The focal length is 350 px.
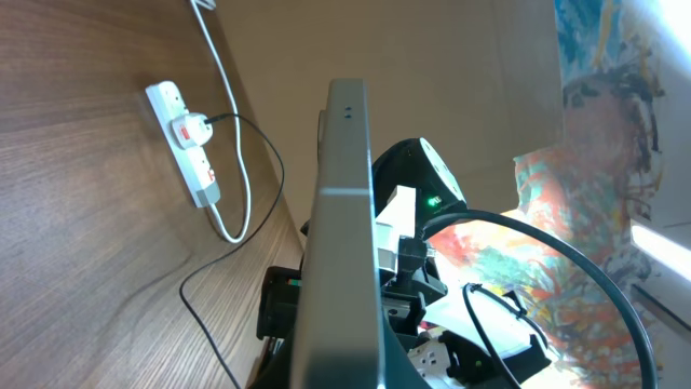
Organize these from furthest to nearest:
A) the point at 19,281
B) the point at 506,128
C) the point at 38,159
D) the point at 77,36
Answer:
1. the point at 506,128
2. the point at 77,36
3. the point at 38,159
4. the point at 19,281

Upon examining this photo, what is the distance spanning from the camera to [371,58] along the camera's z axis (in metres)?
0.860

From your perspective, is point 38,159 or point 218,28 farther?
point 218,28

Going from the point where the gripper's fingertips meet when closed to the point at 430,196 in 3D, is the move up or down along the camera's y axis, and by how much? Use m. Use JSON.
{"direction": "up", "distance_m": 0.033}

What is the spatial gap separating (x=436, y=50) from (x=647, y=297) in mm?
3144

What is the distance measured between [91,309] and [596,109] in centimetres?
304.8

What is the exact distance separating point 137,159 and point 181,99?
14.7 centimetres

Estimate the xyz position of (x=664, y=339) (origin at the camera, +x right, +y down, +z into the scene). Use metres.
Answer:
(2.406, 1.089, 2.621)

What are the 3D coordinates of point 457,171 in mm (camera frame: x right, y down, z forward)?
(301, -66, 948)

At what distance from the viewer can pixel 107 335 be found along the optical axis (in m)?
0.360

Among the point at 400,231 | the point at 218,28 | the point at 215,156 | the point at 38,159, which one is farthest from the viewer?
the point at 218,28

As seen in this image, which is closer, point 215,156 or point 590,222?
point 215,156

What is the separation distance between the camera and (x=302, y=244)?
1074mm

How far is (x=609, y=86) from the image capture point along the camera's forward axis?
241.2 centimetres

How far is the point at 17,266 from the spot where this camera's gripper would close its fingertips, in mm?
344

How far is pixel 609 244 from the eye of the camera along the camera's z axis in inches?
110.93

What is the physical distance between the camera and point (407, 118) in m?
0.903

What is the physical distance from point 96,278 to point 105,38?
314 millimetres

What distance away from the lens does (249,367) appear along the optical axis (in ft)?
0.197

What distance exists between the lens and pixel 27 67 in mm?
346

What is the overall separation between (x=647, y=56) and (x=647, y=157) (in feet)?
2.325

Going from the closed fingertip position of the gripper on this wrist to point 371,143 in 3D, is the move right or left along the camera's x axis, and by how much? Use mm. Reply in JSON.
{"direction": "right", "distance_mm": 69}

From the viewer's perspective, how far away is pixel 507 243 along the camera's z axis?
9.803ft

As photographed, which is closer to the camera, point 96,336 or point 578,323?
point 96,336

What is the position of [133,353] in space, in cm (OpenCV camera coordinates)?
(-23.7, 17.6, 38.6)

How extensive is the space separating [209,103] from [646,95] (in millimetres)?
2920

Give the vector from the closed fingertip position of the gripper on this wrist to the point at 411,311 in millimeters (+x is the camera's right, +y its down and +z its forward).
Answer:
(43, 40, 128)
